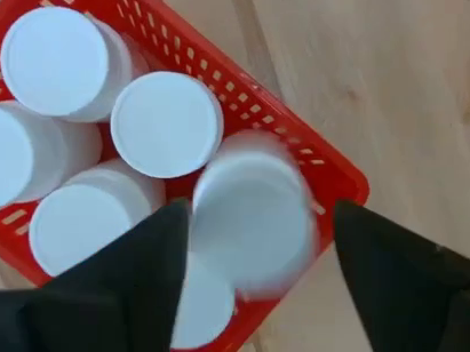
Operator: Tell me whether the red basket seen at (340, 174) is left or right of the end effector.
Robot: Right.
Operator: distance camera the red basket seen at (340, 174)
(in millimetres) Roughly is fine.
Robot: About 146 millimetres.
